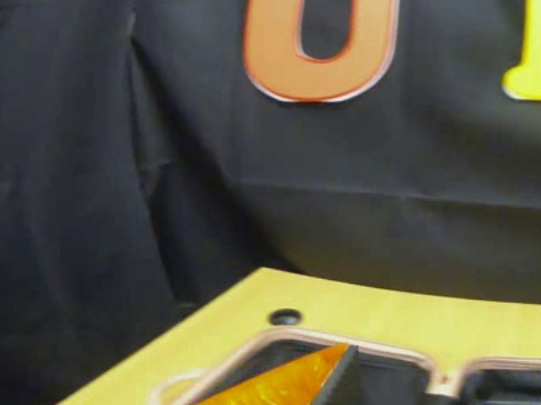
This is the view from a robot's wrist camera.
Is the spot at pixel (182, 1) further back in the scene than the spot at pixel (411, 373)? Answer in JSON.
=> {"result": true}
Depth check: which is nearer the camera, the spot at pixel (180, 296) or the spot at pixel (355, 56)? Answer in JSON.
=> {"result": "spot at pixel (355, 56)"}
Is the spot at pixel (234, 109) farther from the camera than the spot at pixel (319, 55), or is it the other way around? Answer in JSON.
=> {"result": "spot at pixel (234, 109)"}
